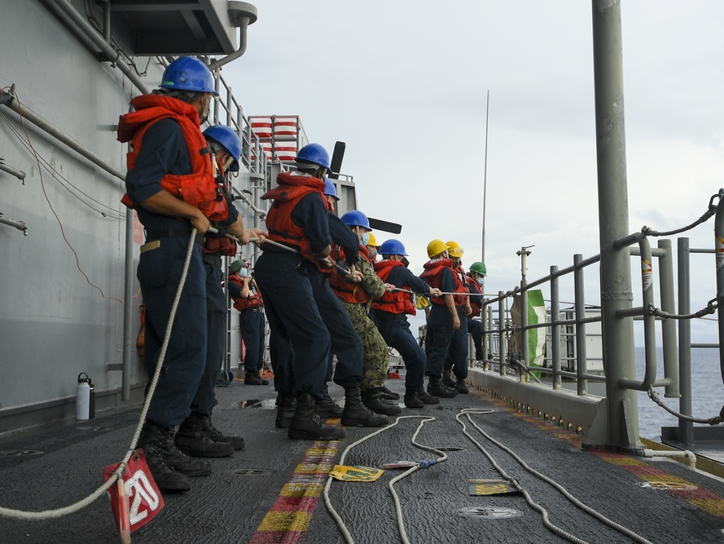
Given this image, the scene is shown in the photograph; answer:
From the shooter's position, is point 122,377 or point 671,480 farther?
point 122,377

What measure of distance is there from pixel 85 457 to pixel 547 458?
2.80 m

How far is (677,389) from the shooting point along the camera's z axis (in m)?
4.54

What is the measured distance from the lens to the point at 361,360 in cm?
635

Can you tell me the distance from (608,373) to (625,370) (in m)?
0.12

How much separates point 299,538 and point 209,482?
46.4 inches

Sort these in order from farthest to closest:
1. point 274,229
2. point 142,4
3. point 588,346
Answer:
point 588,346, point 142,4, point 274,229

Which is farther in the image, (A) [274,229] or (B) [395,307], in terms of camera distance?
(B) [395,307]

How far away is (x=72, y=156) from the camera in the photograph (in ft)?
22.0

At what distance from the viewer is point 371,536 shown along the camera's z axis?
8.52 feet

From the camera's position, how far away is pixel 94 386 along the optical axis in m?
6.95

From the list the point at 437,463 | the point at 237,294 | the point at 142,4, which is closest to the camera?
the point at 437,463

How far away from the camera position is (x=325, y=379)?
5.49 metres

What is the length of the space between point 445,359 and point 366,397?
277 centimetres

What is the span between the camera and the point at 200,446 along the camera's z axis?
14.2 ft

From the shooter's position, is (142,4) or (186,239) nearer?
(186,239)

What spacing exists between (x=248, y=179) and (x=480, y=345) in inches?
237

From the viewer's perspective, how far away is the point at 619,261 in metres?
4.93

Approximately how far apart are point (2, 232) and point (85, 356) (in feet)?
6.16

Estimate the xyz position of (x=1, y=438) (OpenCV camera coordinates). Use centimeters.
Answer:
(-266, 122, 527)

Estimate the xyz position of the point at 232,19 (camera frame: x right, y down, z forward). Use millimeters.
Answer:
(-1528, -2978, 8475)

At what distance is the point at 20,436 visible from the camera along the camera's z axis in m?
5.49

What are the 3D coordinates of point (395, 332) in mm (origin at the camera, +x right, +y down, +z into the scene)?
(401, 724, 8654)
